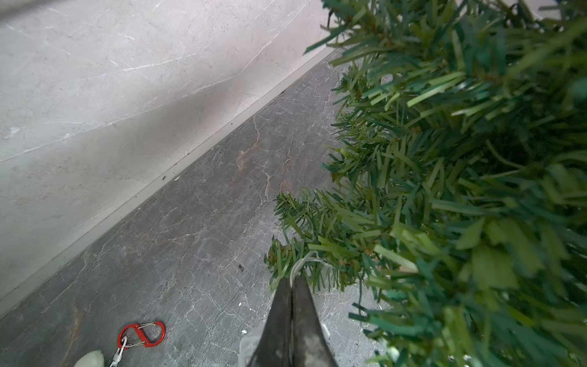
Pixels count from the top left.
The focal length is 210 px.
| the point at (194, 78) camera distance | 30.2 centimetres |
| the point at (92, 314) depth from viewpoint | 24.6 centimetres |
| deeper of the point at (203, 162) and the point at (244, 224) | The point at (203, 162) |
| est. distance the point at (244, 224) to the point at (92, 314) | 19.8 centimetres |
| the point at (126, 320) depth | 24.2 centimetres |
| the point at (136, 106) depth | 26.6 centimetres |
